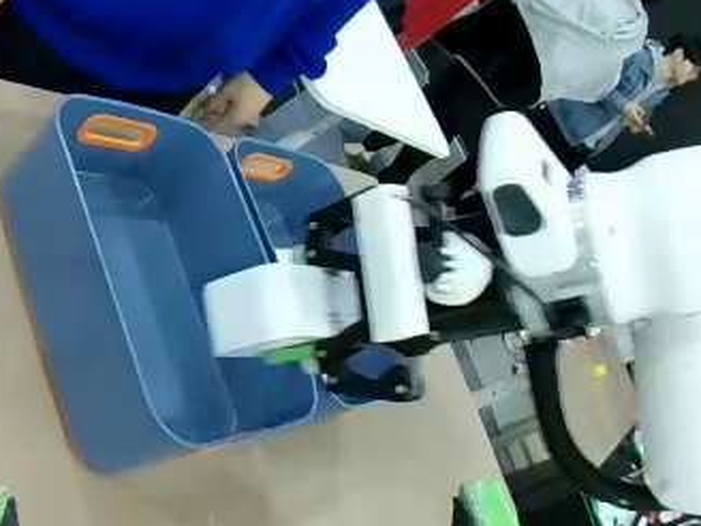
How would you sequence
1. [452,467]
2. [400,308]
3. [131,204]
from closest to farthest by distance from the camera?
[400,308]
[131,204]
[452,467]

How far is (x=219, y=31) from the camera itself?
81.4 cm

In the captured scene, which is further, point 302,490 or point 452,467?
point 452,467

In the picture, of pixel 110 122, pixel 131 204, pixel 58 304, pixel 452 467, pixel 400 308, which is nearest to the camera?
pixel 400 308

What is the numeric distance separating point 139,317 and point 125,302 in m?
0.018

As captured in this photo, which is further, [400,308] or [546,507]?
[546,507]

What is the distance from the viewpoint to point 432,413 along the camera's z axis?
3.327 ft

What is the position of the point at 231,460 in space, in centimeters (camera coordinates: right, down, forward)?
(-10.1, 17.1, 65.1)

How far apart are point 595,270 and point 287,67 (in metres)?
0.628

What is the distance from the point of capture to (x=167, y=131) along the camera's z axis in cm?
65.4

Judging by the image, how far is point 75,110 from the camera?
1.829ft

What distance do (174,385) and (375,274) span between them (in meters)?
0.302

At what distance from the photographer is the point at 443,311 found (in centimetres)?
44.0

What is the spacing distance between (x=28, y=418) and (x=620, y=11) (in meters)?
3.079

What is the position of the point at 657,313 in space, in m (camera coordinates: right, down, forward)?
(0.171, 0.026, 0.408)

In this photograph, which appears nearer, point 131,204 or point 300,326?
point 300,326

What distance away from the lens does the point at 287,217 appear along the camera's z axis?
0.889 m

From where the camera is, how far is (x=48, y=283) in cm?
51.9

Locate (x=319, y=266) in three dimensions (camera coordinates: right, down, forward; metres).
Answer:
(-0.020, 0.002, 0.510)

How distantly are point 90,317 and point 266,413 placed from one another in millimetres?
209

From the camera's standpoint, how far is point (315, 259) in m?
0.513

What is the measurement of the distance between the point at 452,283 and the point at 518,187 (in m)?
0.060

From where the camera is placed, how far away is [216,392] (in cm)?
66.2
